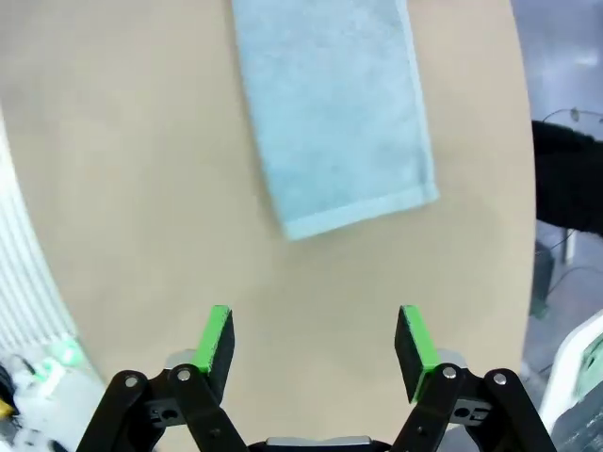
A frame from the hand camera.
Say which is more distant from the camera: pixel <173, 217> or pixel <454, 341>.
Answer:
pixel <454, 341>
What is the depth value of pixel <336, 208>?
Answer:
336 mm
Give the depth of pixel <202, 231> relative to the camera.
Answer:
323 mm
